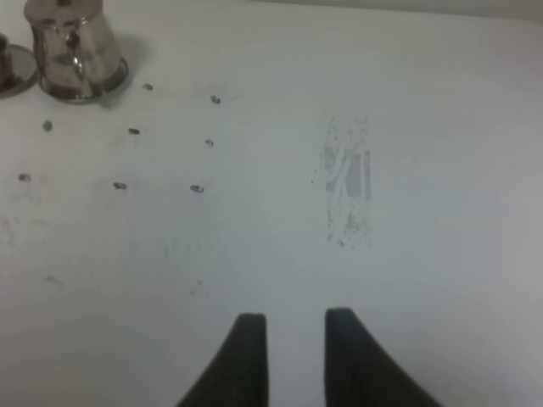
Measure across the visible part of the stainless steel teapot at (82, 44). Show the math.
Actual size ≈ 7.9 cm
Endpoints: (35, 55), (115, 38)
Apparent size = √((115 - 35)² + (55 - 38)²) = 82 px
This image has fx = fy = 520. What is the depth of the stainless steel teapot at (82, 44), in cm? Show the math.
Distance = focal length · actual size / apparent size = 520 · 7.9 / 82 = 50.1 cm
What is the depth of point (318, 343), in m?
0.38
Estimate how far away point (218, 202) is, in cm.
46.2
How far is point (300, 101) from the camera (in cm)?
55.4
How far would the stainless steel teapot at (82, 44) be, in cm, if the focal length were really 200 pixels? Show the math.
Distance = focal length · actual size / apparent size = 200 · 7.9 / 82 = 19.3 cm
